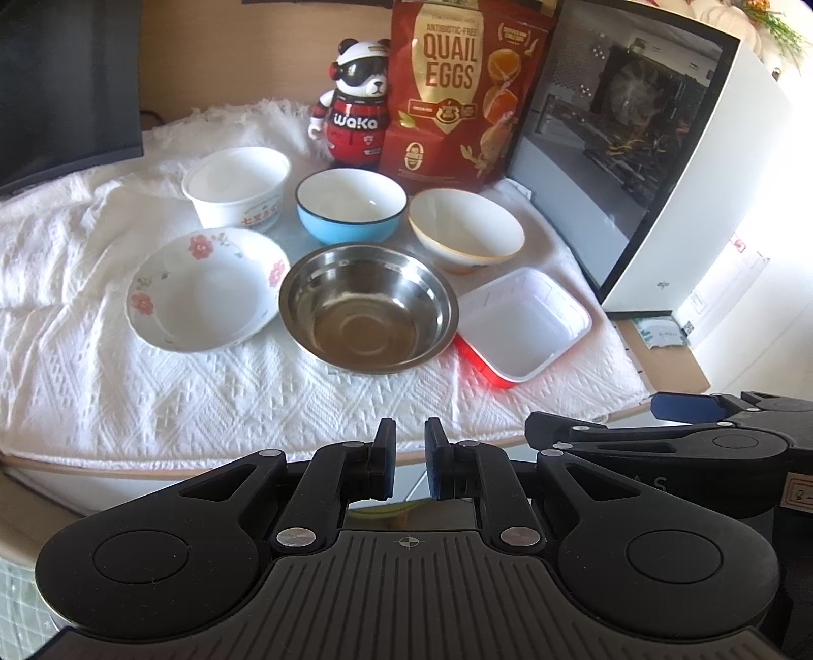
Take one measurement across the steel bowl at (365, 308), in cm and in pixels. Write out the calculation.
Physical size ≈ 16.9 cm
Edge pixels: (282, 283), (454, 334)
Size in pixels = √((454 − 282)² + (334 − 283)²) = 179 px
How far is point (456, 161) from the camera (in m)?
0.55
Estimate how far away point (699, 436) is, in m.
0.10
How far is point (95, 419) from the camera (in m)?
0.26
